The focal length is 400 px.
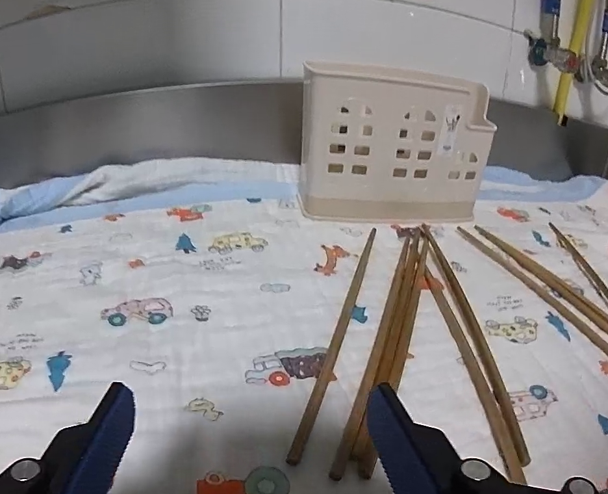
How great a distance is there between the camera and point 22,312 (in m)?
0.247

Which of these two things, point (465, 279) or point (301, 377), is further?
point (465, 279)

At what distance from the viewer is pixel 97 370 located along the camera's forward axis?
215 millimetres

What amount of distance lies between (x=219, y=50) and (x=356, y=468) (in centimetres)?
41.7

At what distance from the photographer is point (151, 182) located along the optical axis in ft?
1.320

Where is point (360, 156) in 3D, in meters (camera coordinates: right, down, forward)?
(0.052, -0.082, 0.357)

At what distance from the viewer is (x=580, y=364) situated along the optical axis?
24.7 centimetres

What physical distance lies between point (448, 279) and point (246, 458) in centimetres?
21.2

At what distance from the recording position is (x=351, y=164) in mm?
361

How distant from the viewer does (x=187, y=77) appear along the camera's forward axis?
0.411 metres

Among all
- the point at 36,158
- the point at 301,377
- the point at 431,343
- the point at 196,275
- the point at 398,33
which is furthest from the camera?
the point at 398,33

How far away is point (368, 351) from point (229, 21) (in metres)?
0.364

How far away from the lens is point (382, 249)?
0.354 metres

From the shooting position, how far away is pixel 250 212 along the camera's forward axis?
391 millimetres

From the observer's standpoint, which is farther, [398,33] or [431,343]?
[398,33]

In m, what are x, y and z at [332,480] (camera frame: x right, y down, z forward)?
(0.018, 0.115, 0.175)

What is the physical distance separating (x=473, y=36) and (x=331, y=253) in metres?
0.378

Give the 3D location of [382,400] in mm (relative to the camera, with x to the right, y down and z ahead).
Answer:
(22, 41, 102)

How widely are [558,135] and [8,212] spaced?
783 millimetres

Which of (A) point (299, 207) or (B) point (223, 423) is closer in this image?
(B) point (223, 423)

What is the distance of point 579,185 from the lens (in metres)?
0.550

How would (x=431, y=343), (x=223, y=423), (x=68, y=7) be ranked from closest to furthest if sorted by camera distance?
1. (x=223, y=423)
2. (x=431, y=343)
3. (x=68, y=7)

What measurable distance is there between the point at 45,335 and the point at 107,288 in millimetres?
63
